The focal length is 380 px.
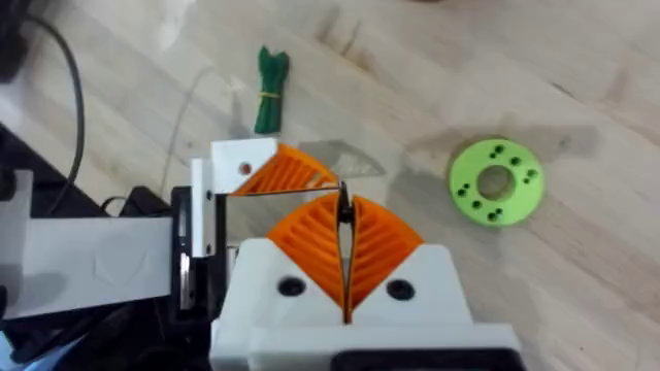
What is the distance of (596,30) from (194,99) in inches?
17.86

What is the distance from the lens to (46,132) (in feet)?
1.831

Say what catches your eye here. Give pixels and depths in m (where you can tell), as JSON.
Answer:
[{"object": "green vegetable", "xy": [267, 76], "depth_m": 0.437}, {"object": "thin dark screw", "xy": [345, 202]}]

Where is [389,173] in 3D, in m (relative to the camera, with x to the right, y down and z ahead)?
(0.062, -0.007, 0.428)

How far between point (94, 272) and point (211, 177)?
9.6 centimetres

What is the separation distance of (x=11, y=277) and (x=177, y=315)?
0.098 metres

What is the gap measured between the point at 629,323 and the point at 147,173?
0.589 metres

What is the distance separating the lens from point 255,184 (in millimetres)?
280

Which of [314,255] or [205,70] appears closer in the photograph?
[314,255]

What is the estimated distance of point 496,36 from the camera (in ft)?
1.269

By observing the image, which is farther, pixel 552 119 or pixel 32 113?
pixel 32 113

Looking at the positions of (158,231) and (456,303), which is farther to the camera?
(158,231)

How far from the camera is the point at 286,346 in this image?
89mm

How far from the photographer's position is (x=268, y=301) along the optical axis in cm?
11.0

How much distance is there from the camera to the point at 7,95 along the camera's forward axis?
0.571 metres

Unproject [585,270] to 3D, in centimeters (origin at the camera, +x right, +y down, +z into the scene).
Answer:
(25.5, 9.2, 38.4)

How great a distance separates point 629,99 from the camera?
1.183 ft

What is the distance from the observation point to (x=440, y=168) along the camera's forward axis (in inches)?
16.24
